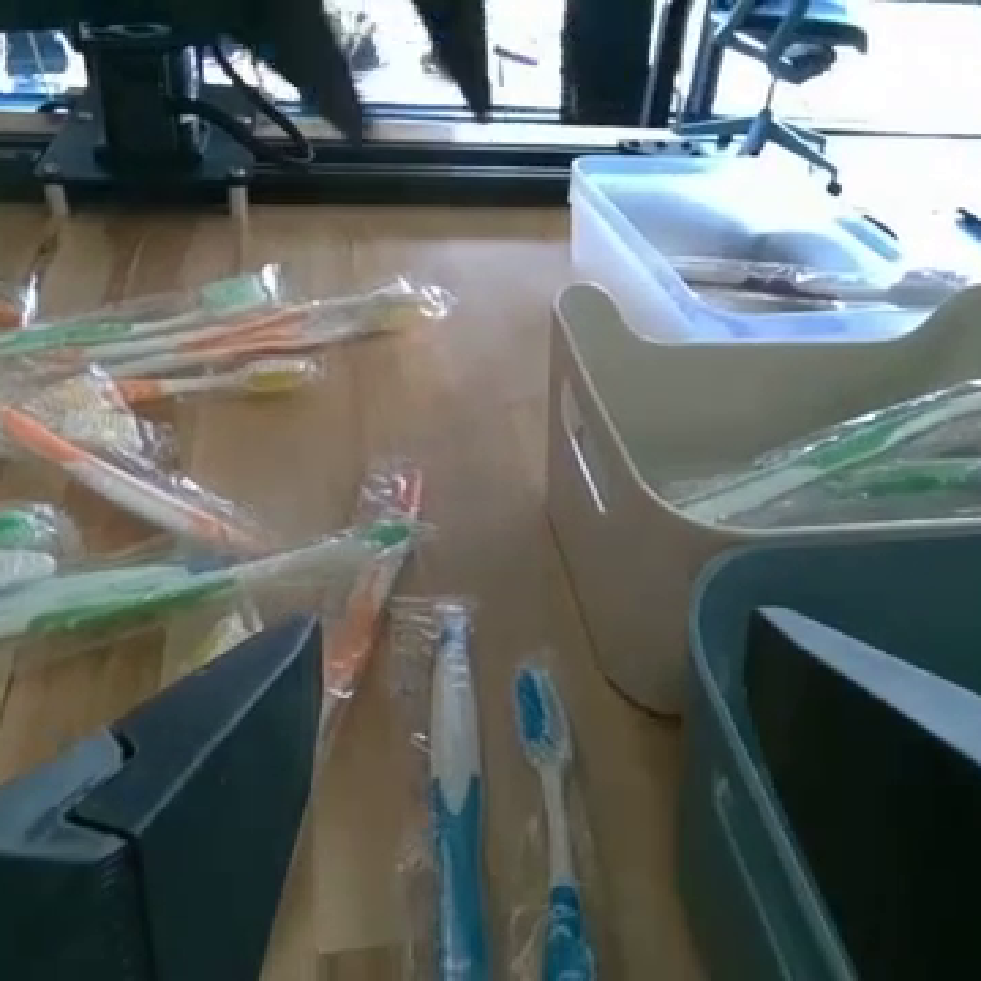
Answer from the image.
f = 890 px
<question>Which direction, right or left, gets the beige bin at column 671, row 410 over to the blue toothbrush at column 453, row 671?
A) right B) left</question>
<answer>B</answer>
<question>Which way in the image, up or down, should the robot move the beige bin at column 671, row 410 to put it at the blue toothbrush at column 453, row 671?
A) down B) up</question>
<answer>A</answer>
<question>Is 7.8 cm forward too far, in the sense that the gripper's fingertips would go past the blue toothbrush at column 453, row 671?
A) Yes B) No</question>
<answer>B</answer>
